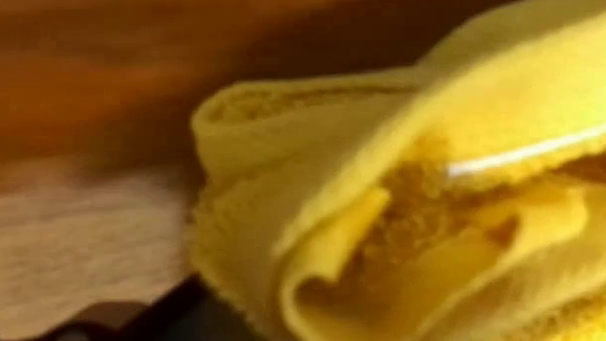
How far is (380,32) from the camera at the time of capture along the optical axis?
0.447ft

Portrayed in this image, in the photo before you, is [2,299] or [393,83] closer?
[393,83]

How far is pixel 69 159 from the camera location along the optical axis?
0.137m

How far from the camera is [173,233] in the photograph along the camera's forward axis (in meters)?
0.157

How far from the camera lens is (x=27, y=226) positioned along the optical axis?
0.145 meters

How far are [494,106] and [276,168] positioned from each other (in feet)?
0.126

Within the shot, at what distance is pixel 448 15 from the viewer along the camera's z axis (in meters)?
0.138

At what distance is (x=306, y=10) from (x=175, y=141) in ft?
0.118

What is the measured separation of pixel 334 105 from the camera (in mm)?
125

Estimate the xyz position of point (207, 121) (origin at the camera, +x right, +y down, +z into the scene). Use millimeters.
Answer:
(-17, -9, 128)

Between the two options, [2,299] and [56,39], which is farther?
[2,299]

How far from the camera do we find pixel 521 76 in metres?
0.120

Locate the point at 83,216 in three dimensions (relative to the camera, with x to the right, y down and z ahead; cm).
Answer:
(-4.4, 0.9, 14.7)

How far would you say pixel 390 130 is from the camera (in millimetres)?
117

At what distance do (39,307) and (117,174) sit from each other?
40 millimetres

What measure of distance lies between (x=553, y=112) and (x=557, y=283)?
0.029 m

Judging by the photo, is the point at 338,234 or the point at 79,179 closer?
the point at 338,234
